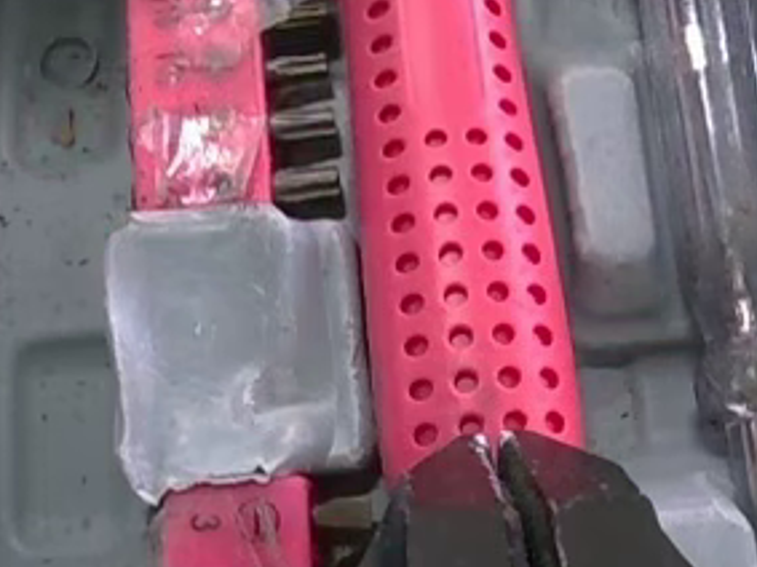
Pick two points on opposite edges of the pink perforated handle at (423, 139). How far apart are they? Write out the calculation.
Real size ≈ 2.0 cm
Edges: (353, 147), (531, 127)
Apparent size = √((531 − 353)² + (147 − 127)²) = 179 px
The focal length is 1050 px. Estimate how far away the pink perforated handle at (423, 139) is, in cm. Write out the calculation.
Depth = focal length × real size / apparent size = 1050 × 2.0 / 179 = 11.7 cm
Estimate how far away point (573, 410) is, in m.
0.114
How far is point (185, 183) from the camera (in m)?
0.121
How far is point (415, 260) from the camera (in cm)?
11.5
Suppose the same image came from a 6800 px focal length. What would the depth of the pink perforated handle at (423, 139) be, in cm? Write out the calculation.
Depth = focal length × real size / apparent size = 6800 × 2.0 / 179 = 76.0 cm
